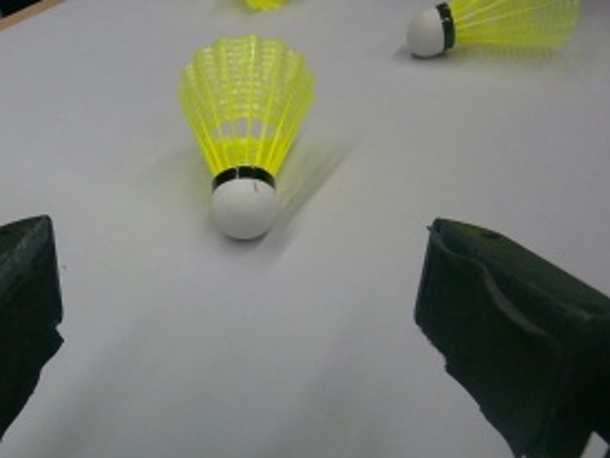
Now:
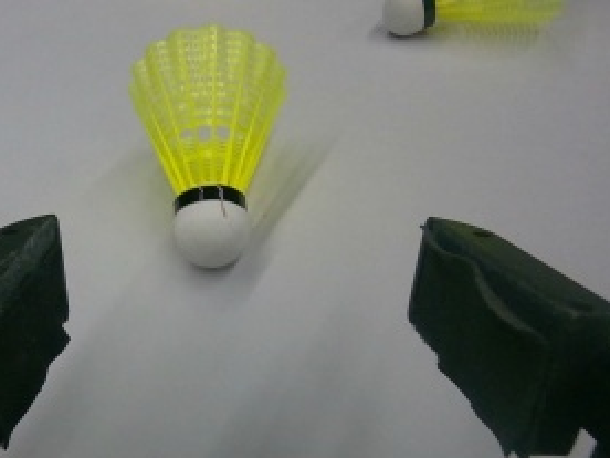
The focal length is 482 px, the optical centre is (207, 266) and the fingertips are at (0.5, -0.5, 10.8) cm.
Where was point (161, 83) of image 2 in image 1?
[206, 82]
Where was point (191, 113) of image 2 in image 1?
[230, 107]
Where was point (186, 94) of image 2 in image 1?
[227, 91]
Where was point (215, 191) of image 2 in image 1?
[249, 170]
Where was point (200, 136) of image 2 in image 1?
[237, 126]
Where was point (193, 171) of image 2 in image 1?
[230, 155]
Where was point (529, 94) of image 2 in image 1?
[540, 107]
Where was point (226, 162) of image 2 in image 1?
[259, 148]
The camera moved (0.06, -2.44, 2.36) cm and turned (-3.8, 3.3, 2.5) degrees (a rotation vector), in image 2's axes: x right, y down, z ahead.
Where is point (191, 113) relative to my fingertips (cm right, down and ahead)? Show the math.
In image 1: (230, 107)
Lens distortion: small
With the camera's turn undone = (230, 107) rotated by (3.8, -3.3, -2.5) degrees = (195, 71)
Parallax in y = 71 - 113 = -42 px
Pixels from centre = 71 - 266 = -195 px
Depth = (focal length * move down - pixels from centre * move ahead) / parallax = (482 * (-2.44) - (-195) * 2.36) / (-42) = (-1176.08 - (-460.2)) / (-42) = -715.88 / (-42) = 17.0 cm
Right of the camera = (x - centre x) * depth / focal length = (191 - 207) * 17.0 / 482 = -0.6 cm
Down from the camera = (y - centre y) * depth / focal length = (113 - 266) * 17.0 / 482 = -5.4 cm
Offset = (right, down, depth) - fingertips = (-0.6, -5.4, 17.0) - (0.5, -0.5, 10.8) = (-1.1, -4.9, 6.2) cm
Between the fingers? no
